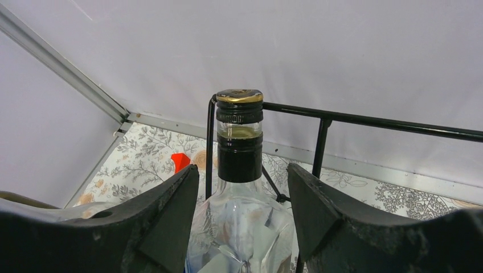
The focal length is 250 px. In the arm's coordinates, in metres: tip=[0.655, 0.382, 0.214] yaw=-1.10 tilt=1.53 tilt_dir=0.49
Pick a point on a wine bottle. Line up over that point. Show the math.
Wine bottle: at (239, 131)
Spot straight below the gripper: (246, 175)
Offset right in the picture ≈ 0.003 m
Offset up in the picture ≈ 0.017 m
Picture right, in the arm's axes = (cos(yaw), sin(yaw)) = (cos(-1.10), sin(-1.10)) = (0.454, -0.891)
Picture up, in the arm's axes = (-sin(yaw), cos(yaw)) = (0.891, 0.454)
Move = offset right × picture right + offset up × picture up = 0.003 × (0.454, -0.891) + 0.017 × (0.891, 0.454) = (0.017, 0.005) m
Target = tip + move = (0.655, 0.382) + (0.017, 0.005) = (0.672, 0.387) m
Length of the move = √(0.017² + 0.005²) = 0.018 m
Already lined up (within 0.02 m)? 0.018 < 0.02, so yes
